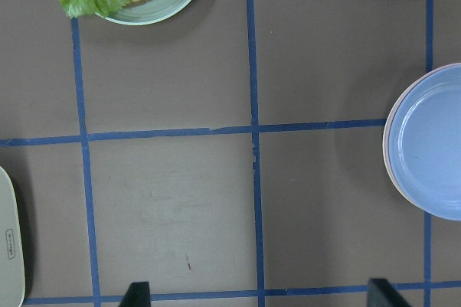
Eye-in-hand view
Gripper needs to face the blue plate located at (x=429, y=132). What's the shift across and up/down, in inches? Leave out the unit. Positive means right and down. [10.4, -2.4]
how far is the blue plate located at (x=429, y=132) in front of gripper along the direction its pointing
Answer in inches. Leave out the unit. 13.1
